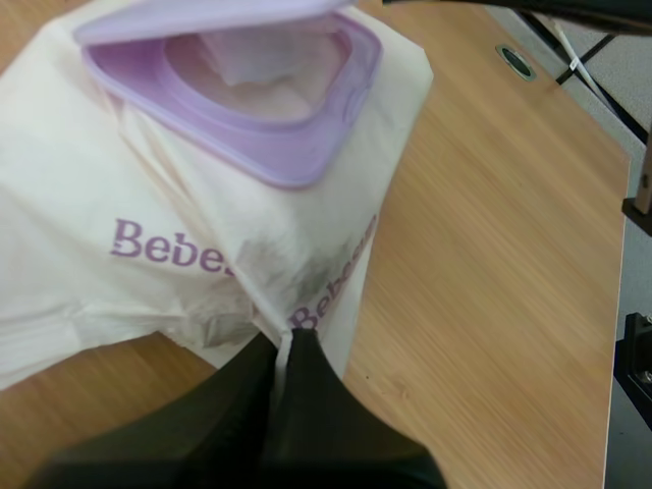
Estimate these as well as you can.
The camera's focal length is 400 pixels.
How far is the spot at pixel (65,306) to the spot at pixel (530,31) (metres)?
approximately 0.720 metres
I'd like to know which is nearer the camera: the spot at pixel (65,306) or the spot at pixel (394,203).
the spot at pixel (65,306)
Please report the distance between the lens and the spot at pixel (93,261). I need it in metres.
approximately 0.108 metres
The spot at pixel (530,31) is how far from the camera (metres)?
approximately 0.611 metres
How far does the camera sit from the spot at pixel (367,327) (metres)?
approximately 0.193 metres
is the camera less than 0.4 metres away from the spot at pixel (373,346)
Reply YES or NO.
YES
